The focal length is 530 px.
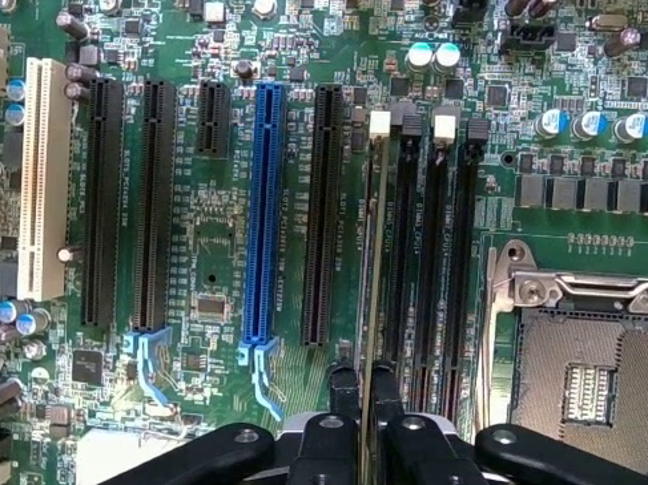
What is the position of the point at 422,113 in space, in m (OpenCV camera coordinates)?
(0.034, -0.045, 0.182)

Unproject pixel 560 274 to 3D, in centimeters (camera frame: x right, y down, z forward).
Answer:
(8.0, 1.1, 17.8)

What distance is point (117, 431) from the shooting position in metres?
0.198

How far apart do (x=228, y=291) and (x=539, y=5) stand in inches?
5.69

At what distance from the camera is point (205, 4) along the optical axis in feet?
0.615

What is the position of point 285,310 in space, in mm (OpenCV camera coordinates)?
(-14, 25, 191)

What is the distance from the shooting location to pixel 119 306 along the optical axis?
0.642ft

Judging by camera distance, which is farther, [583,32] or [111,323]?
[111,323]

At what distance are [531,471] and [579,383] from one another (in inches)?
3.93

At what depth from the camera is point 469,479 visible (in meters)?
0.086

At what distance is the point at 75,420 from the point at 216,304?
0.239 ft

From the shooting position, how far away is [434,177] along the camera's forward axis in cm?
17.9

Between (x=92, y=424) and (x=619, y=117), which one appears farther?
(x=92, y=424)

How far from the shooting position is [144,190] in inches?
7.31

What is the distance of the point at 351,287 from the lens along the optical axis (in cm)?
18.8

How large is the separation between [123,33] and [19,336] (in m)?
0.121

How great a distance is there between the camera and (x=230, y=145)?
19.0 cm

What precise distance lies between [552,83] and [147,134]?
0.465 feet

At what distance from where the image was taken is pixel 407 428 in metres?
0.110

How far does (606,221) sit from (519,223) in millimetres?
29
